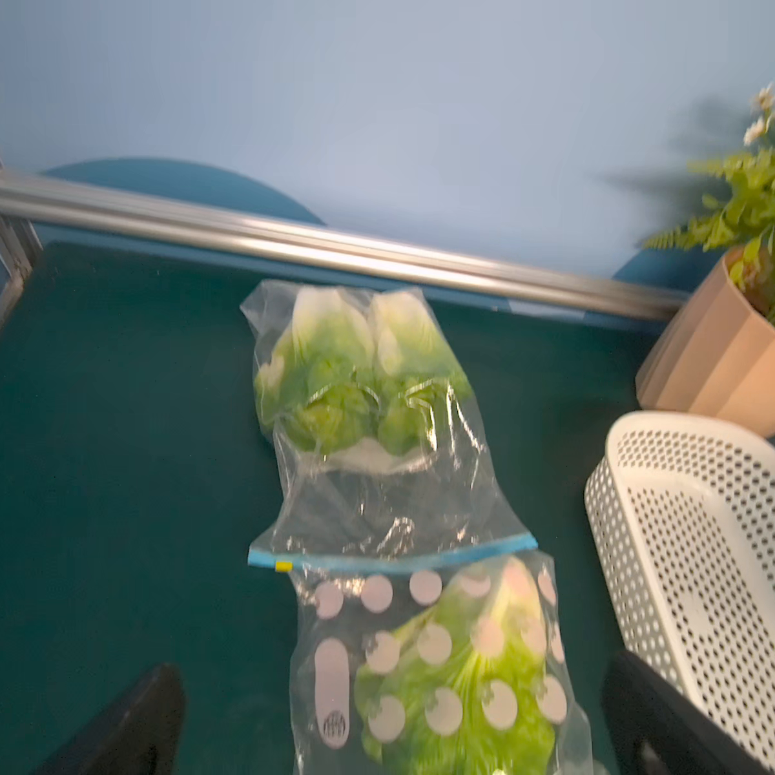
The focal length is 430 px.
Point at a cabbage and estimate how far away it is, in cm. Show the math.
Position in the image: (498, 631)
Edges: (356, 678), (544, 663)
Apparent size = sqrt((544 - 356)**2 + (678 - 663)**2) = 189 px
Physical size ~ 13.7 cm
Depth = focal length * physical size / apparent size = 430 * 13.7 / 189 = 31.2 cm
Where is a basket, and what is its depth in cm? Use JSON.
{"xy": [752, 617], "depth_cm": 45.5}
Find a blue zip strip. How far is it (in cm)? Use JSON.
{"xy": [524, 542], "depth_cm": 40.4}
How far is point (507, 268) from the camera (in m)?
0.558
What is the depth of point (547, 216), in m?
0.526
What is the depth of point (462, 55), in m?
0.401
